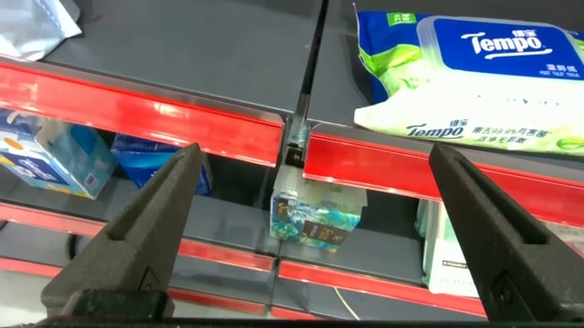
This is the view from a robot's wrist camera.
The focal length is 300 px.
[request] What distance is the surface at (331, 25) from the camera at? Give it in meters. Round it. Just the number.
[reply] 0.31
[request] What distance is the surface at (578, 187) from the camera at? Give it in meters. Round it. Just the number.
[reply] 0.24
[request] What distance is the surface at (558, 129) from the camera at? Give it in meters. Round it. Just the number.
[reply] 0.21
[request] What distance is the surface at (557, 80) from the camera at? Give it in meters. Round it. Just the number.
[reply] 0.20
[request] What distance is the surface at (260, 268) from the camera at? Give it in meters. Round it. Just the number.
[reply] 0.60
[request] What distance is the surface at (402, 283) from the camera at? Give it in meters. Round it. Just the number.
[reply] 0.58
